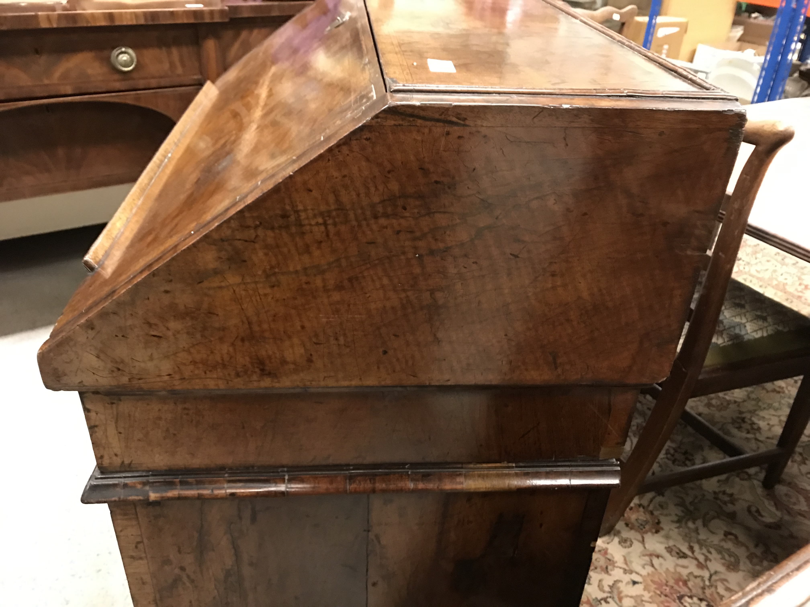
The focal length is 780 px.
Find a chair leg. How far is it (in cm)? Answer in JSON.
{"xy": [648, 445], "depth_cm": 133.3}
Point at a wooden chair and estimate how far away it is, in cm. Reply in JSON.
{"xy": [728, 352], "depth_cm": 134.5}
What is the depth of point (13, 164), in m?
1.589
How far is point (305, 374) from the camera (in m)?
0.824
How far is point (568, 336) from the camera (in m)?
0.830
